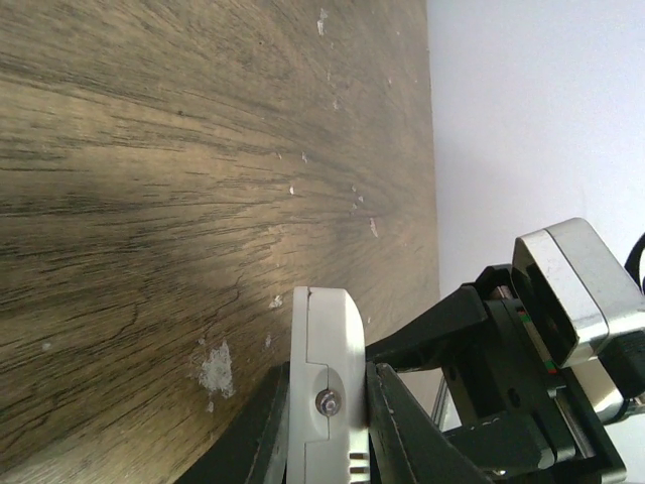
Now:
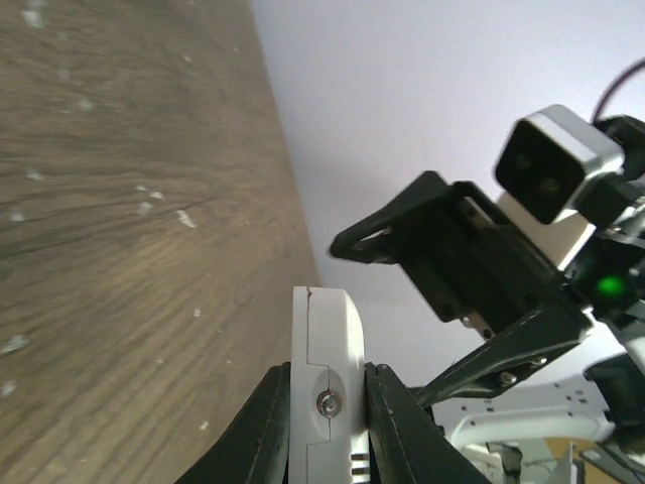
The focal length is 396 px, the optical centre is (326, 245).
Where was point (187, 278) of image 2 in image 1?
[367, 284]
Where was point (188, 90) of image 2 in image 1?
[387, 109]
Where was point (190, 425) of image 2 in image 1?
hidden
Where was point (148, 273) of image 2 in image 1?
[348, 269]
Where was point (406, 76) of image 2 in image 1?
[578, 127]
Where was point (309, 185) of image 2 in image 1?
[449, 222]
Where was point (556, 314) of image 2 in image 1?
moved
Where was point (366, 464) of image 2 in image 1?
moved
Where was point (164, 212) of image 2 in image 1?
[363, 216]
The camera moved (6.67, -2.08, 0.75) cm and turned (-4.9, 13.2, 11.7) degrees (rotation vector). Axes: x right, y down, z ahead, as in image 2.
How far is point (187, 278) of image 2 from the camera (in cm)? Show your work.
In image 1: (367, 284)
Lens distortion: small
With the camera's turn undone = (367, 284) rotated by (4.9, -13.2, -11.7) degrees = (280, 250)
Parallax in x = 280 - 187 = 93 px
Pixels from centre = 280 - 326 = -46 px
Depth = (focal length × move right - pixels from centre × move ahead) / parallax = (396 × 6.67 - (-46) × 0.75) / 93 = (2641.32 - (-34.5)) / 93 = 2675.82 / 93 = 28.8 cm
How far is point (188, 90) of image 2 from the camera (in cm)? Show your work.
In image 1: (387, 109)
Lens distortion: small
With the camera's turn undone = (387, 109) rotated by (4.9, -13.2, -11.7) degrees = (263, 70)
Parallax in x = 263 - 188 = 75 px
Pixels from centre = 263 - 326 = -63 px
Depth = (focal length × move right - pixels from centre × move ahead) / parallax = (396 × 6.67 - (-63) × 0.75) / 75 = (2641.32 - (-47.25)) / 75 = 2688.57 / 75 = 35.8 cm
